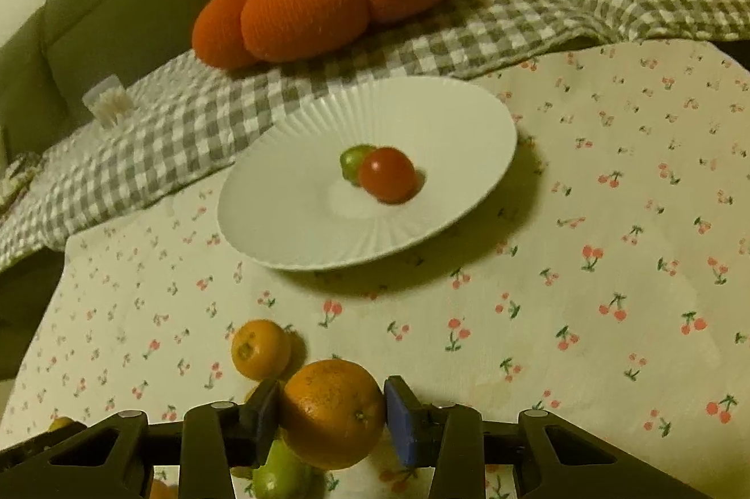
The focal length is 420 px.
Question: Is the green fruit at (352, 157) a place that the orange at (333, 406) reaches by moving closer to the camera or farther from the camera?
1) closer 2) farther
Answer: 2

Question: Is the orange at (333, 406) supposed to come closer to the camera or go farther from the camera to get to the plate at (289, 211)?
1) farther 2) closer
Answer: 1

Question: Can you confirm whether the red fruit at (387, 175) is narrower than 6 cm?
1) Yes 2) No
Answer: 1

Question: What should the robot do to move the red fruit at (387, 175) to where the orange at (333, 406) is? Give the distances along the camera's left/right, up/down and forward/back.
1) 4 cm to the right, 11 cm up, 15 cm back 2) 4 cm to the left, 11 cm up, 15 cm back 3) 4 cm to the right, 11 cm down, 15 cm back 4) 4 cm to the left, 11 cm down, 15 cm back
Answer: 4

